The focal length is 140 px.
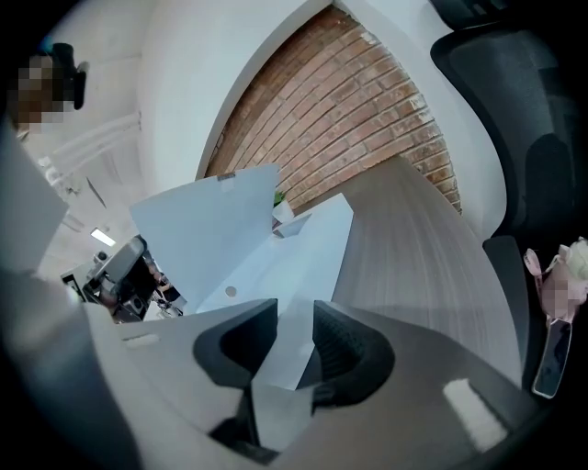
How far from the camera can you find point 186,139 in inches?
27.60

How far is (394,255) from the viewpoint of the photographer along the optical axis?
0.476 feet

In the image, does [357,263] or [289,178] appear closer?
[357,263]

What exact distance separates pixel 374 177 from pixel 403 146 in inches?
8.74

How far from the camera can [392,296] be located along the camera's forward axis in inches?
4.36

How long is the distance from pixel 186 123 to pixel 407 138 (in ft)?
4.001

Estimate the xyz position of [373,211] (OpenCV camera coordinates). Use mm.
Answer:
(153, -41, 253)

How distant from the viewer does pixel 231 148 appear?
77.1 cm

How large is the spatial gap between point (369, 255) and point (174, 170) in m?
1.661

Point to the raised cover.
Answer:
[211,229]

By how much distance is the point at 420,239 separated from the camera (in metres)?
0.133

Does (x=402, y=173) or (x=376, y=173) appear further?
(x=376, y=173)

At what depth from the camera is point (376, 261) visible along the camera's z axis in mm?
159

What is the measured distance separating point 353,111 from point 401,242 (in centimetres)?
55.8

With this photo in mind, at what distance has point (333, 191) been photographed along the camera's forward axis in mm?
598

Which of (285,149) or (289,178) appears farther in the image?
(289,178)

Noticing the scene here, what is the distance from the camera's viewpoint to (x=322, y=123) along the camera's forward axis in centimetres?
49.3

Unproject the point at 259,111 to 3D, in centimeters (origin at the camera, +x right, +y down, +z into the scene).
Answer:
(-18.7, -61.2, 55.7)
